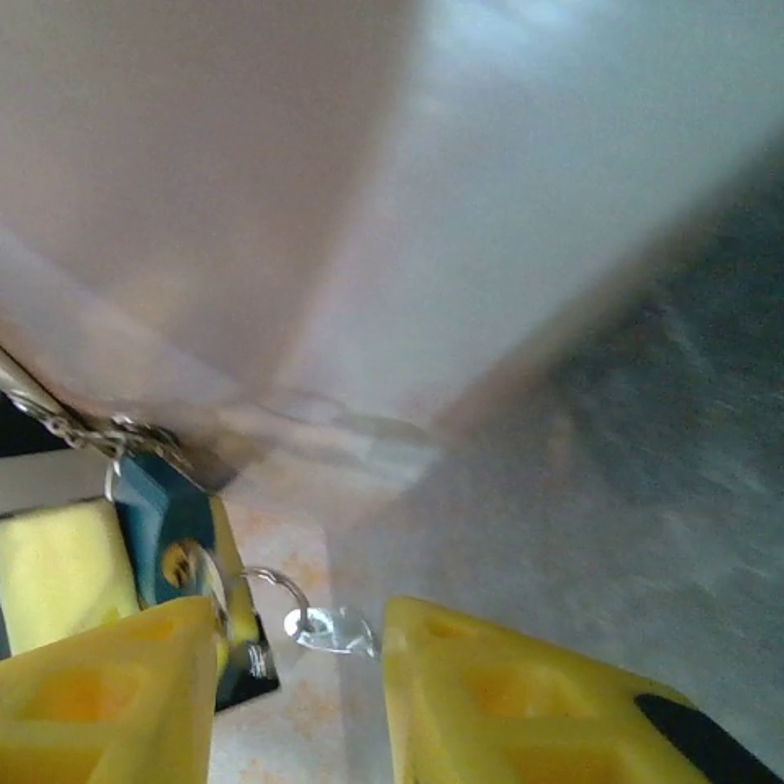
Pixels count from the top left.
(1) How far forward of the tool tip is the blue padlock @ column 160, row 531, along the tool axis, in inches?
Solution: Counting only the direction the gripper points, the blue padlock @ column 160, row 531 is ahead of the jaw tips by 0.8 inches.
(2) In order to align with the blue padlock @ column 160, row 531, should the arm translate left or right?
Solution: Horizontally, the blue padlock @ column 160, row 531 is offset from the gripper to the left.
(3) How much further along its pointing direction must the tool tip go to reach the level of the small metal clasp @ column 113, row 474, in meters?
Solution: Along the gripper's pointing direction, the small metal clasp @ column 113, row 474 lies ahead of the fingertips by 0.039 meters.
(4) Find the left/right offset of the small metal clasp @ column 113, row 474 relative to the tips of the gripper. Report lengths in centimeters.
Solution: Seen from the wrist camera, the small metal clasp @ column 113, row 474 is offset from the fingertips by 3.8 centimeters left.
